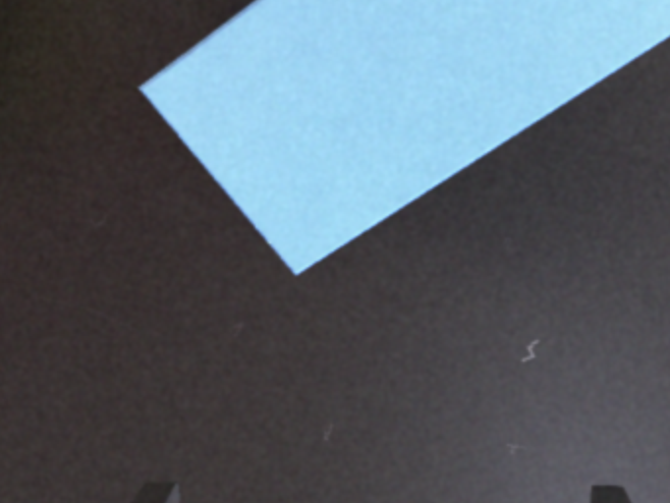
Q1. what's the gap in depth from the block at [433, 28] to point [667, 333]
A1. 5.7 cm

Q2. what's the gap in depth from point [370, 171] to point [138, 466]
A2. 8.3 cm

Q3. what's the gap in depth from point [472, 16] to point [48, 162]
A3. 6.3 cm

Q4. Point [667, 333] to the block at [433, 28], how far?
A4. 9.8 cm

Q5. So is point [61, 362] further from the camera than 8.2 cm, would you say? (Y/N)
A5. Y

